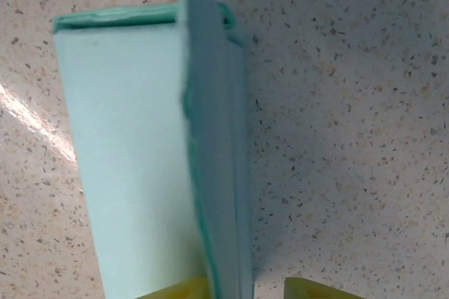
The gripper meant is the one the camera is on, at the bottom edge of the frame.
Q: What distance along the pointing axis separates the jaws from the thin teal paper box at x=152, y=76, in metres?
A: 0.008 m
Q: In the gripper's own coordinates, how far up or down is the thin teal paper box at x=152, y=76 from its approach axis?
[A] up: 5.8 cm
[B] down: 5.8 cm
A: A
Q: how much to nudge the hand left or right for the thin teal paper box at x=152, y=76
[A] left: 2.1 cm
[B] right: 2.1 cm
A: A
